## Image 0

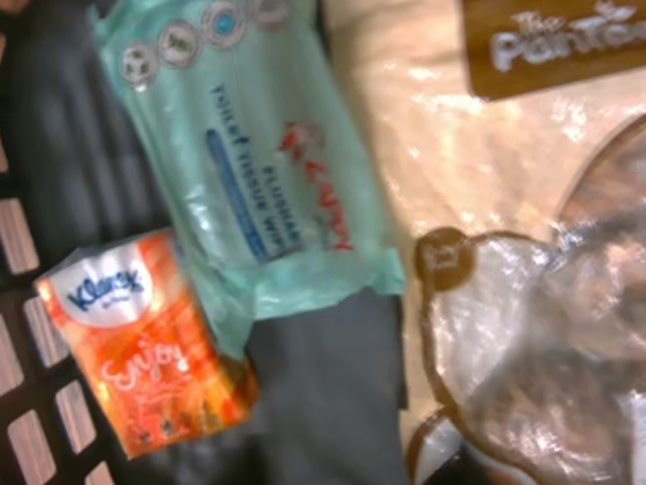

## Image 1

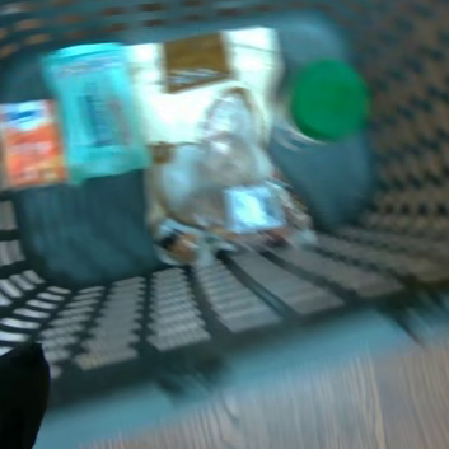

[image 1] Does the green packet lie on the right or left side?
left
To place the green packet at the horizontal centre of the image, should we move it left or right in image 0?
right
